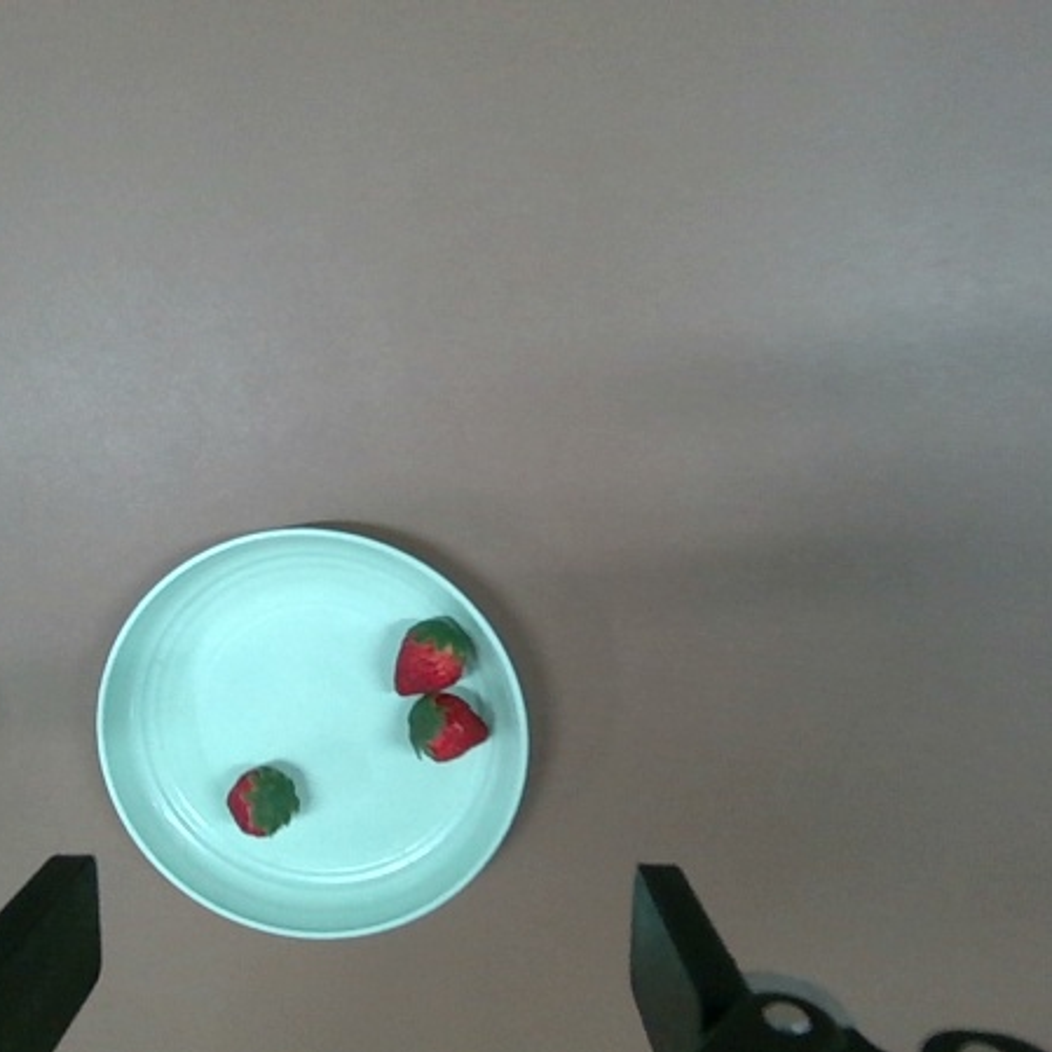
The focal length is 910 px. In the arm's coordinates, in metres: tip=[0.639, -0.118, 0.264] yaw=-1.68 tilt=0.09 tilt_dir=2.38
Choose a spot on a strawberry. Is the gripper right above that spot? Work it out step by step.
Strawberry: pixel (434, 657)
Spot straight below the gripper: (430, 628)
Gap right in the image ≈ 0.002 m
Gap up in the image ≈ -0.012 m
Image right, in the arm's axes = (cos(yaw), sin(yaw)) = (cos(-1.68), sin(-1.68)) = (-0.109, -0.994)
Image up, in the arm's axes = (-sin(yaw), cos(yaw)) = (0.994, -0.109)
Move = gap right × image right + gap up × image up = 0.002 × (-0.109, -0.994) + (-0.012) × (0.994, -0.109) = (-0.012, -0.001) m
Target = tip + move = (0.639, -0.118) + (-0.012, -0.001) = (0.627, -0.119) m
Length of the move = √((-0.012)² + (-0.001)²) = 0.012 m
Lined up (within 0.02 m)? 0.012 < 0.02, so yes
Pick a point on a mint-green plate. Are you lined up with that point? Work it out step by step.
Mint-green plate: pixel (258, 654)
Spot straight below the gripper: (430, 628)
Gap right in the image ≈ -0.082 m
Gap up in the image ≈ -0.017 m
Image right, in the arm's axes = (cos(yaw), sin(yaw)) = (cos(-1.68), sin(-1.68)) = (-0.109, -0.994)
Image up, in the arm's axes = (-sin(yaw), cos(yaw)) = (0.994, -0.109)
Move = gap right × image right + gap up × image up = -0.082 × (-0.109, -0.994) + (-0.017) × (0.994, -0.109) = (-0.008, 0.083) m
Target = tip + move = (0.639, -0.118) + (-0.008, 0.083) = (0.631, -0.035) m
Length of the move = √((-0.008)² + 0.083²) = 0.083 m
Lined up (within 0.02 m)? 0.083 ≥ 0.02, so no
